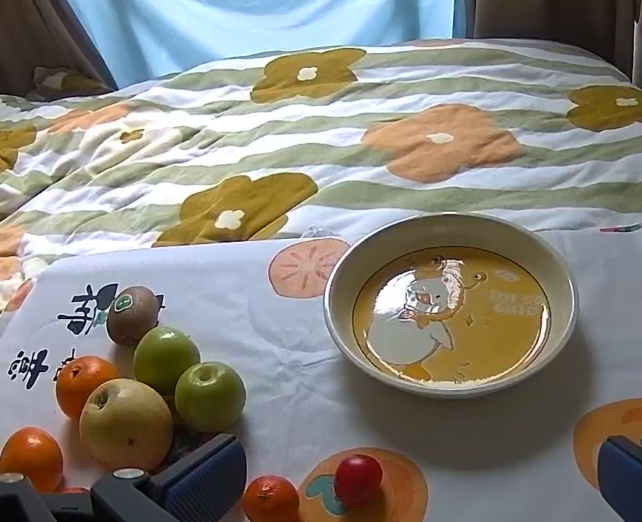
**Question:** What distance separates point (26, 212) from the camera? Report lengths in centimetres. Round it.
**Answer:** The depth is 111 centimetres.

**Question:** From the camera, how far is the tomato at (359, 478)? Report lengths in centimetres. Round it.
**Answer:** It's roughly 33 centimetres from the lens.

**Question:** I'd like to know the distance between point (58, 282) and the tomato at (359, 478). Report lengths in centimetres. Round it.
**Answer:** It comes to 42 centimetres.

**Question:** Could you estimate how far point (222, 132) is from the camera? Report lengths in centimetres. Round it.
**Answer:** Roughly 118 centimetres.

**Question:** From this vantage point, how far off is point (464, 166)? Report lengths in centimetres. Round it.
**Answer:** Around 92 centimetres.

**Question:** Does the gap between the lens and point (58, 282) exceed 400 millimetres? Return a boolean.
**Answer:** true

